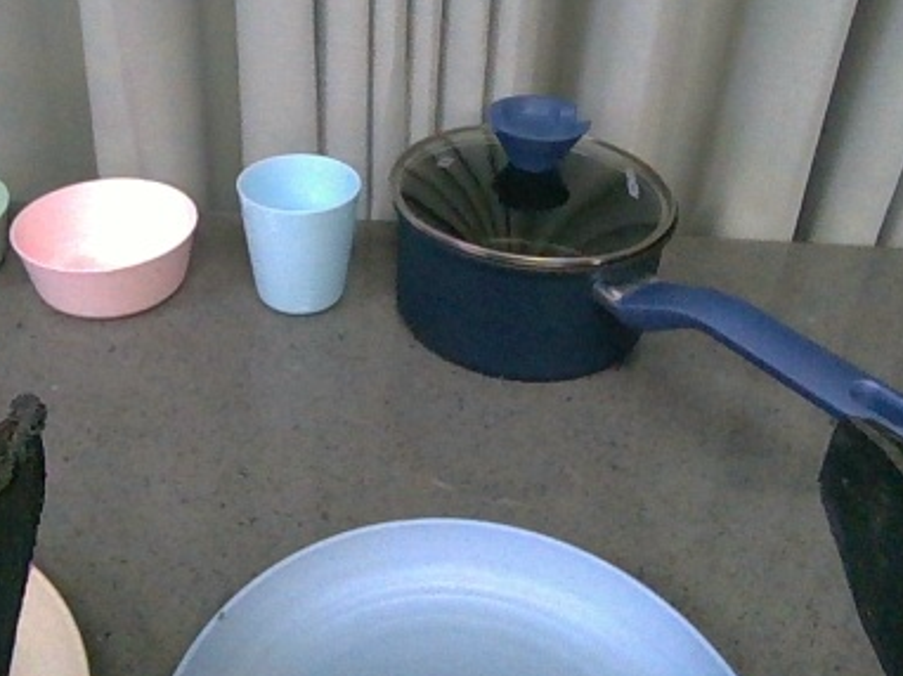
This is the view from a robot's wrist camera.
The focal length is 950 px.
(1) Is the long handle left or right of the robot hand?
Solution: right
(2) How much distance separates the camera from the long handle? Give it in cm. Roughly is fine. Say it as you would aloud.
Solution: forty-one centimetres
